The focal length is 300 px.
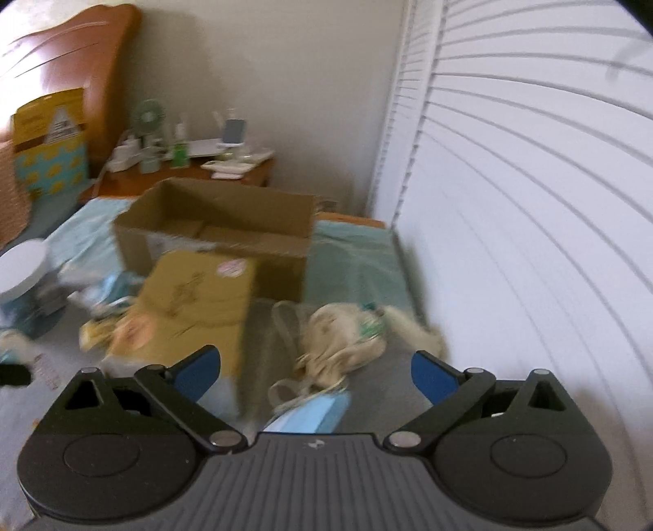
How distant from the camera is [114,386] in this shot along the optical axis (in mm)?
67

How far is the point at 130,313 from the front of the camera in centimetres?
19.9

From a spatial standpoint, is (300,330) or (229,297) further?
(300,330)

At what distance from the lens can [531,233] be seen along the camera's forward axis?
0.564 ft

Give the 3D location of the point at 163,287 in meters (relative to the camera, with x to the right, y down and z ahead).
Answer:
(-0.124, 0.006, 0.225)

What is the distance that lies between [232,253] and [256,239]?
0.125 metres

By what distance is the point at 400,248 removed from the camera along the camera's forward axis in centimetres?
48.3

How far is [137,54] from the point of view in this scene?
69.0 centimetres

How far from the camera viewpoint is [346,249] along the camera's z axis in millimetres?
412

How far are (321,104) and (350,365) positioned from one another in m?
0.872

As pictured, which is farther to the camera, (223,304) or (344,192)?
(344,192)

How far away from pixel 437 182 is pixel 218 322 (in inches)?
12.07

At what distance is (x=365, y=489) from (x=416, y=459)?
1.3 centimetres

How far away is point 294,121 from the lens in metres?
0.879

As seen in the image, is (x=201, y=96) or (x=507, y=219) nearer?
(x=507, y=219)

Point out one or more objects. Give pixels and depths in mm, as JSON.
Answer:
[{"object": "beige drawstring pouch", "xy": [343, 339], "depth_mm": 240}, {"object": "white louvred door", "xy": [531, 204], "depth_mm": 172}, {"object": "blue face mask", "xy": [310, 417], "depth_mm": 180}]

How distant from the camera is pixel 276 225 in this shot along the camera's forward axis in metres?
0.406

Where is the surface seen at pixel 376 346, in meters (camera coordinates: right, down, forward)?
(0.049, 0.054, 0.238)
